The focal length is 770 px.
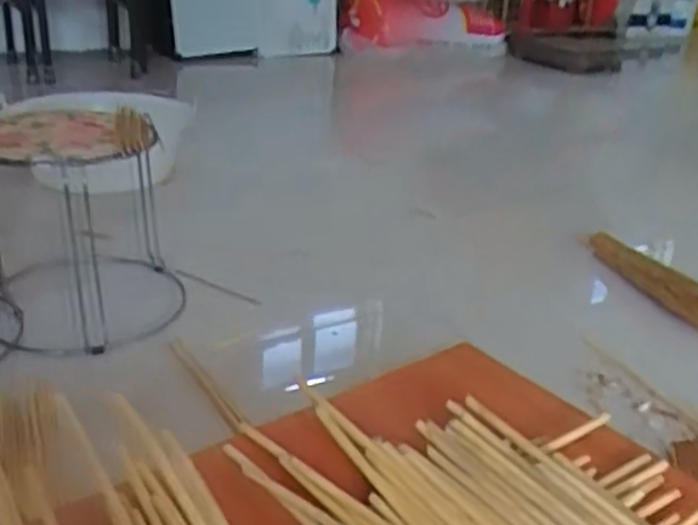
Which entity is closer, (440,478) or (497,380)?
(440,478)

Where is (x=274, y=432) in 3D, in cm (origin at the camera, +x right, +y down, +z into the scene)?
(-6.9, 15.8, 71.4)

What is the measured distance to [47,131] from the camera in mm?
1159

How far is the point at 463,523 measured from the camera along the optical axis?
58.5 centimetres

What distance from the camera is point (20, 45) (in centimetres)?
226.7

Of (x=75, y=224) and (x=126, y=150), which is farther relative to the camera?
(x=75, y=224)

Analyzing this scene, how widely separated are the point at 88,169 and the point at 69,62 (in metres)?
1.461

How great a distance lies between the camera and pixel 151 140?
3.850 ft

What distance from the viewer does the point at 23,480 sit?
0.592 m

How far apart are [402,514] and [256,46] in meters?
2.509

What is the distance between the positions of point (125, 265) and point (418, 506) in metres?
1.007

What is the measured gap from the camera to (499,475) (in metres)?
0.634

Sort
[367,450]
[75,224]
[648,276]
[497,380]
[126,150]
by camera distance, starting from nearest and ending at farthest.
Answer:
1. [367,450]
2. [497,380]
3. [126,150]
4. [75,224]
5. [648,276]

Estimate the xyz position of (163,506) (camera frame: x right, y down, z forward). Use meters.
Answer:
(-0.142, 0.186, 0.580)

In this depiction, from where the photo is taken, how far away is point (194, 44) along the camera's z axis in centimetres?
278.6

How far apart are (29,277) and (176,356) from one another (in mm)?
309

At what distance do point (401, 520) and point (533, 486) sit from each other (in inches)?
4.62

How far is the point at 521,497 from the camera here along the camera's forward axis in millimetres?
613

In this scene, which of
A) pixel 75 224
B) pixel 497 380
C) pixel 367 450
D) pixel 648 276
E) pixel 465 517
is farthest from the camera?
pixel 648 276

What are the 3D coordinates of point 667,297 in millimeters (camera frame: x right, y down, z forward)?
(629, 69, 1524)

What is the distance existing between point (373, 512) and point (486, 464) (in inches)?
4.52

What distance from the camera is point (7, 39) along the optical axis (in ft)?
7.513

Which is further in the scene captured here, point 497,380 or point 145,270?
point 145,270
